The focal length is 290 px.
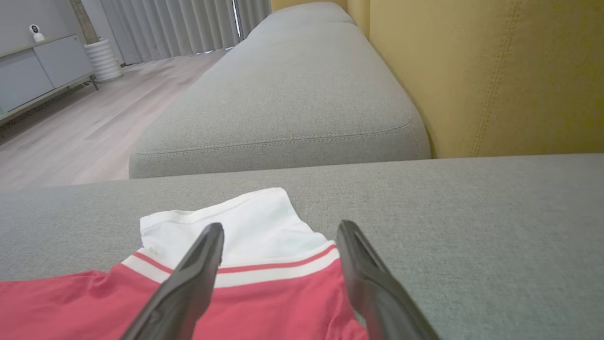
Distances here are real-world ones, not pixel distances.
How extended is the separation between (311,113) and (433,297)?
387 millimetres

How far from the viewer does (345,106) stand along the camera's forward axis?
1.675ft

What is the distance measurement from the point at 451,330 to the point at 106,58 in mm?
3643

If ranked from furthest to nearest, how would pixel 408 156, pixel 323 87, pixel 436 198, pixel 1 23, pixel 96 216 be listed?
pixel 1 23 → pixel 323 87 → pixel 408 156 → pixel 96 216 → pixel 436 198

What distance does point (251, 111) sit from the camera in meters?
0.54

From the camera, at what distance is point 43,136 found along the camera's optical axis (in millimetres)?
1742

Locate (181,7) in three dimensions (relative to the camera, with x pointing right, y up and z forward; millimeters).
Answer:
(-1360, 1816, 3307)

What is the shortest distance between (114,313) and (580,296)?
27.1 cm

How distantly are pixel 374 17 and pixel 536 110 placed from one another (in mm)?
919

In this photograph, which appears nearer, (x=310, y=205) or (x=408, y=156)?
(x=310, y=205)

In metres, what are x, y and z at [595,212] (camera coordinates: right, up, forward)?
(0.213, -0.031, 0.214)

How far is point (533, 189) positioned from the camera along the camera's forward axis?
0.24 meters

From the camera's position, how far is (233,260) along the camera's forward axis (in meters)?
0.19

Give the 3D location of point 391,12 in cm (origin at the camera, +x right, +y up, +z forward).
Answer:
(24.4, 43.1, 86.3)

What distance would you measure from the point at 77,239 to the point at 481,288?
322mm

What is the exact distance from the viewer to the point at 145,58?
3590 mm

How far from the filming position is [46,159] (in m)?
1.40

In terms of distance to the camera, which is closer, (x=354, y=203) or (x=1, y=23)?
(x=354, y=203)

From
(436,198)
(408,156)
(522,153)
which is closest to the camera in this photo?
(436,198)

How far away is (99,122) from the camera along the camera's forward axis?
5.925 ft

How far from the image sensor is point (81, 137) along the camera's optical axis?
1.62m

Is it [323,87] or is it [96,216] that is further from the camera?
[323,87]

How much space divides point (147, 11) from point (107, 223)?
392.2 cm
